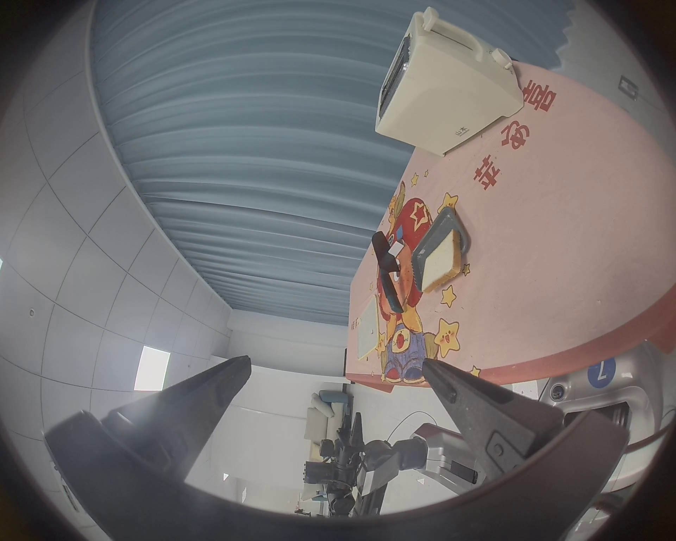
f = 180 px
The picture puts the spot at pixel (224, 348) at a depth of 3.56m.
From where the picture was taken, the spot at pixel (431, 175) is about 0.37m away.
From the lens, the spot at pixel (328, 409) is about 2.83m away.
The camera's distance to the spot at pixel (308, 161) comes out to 0.99m.
From the lens, the spot at pixel (408, 393) is about 1.55m away.
The camera's distance to the spot at pixel (251, 331) comes out to 3.78m.
The spot at pixel (386, 281) lies at roughly 0.45m from the camera.
